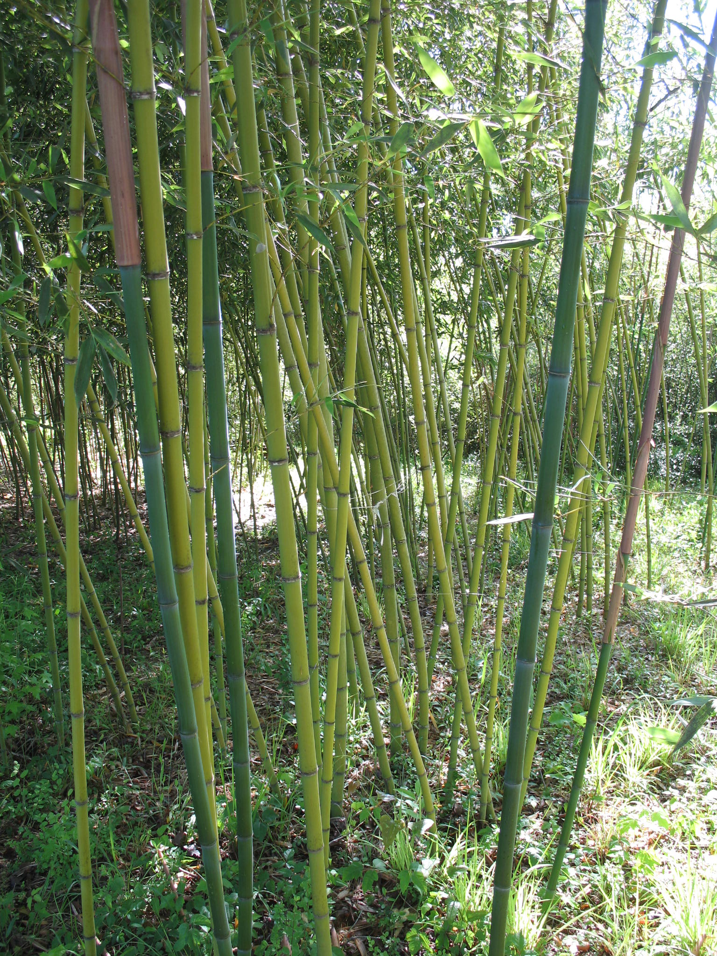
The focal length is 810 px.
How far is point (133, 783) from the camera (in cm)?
287.5
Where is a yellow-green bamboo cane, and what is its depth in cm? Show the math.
Location: (37, 509)
Opposite edges: (10, 227), (60, 747)
Span in the image = √((60 - 10)² + (747 - 227)²) = 522 px
Actual span ≈ 176.2 cm
Depth = focal length · actual span / span in the image = 810 · 176.2 / 522 = 273.4 cm
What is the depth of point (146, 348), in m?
1.520
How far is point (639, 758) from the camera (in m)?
2.893
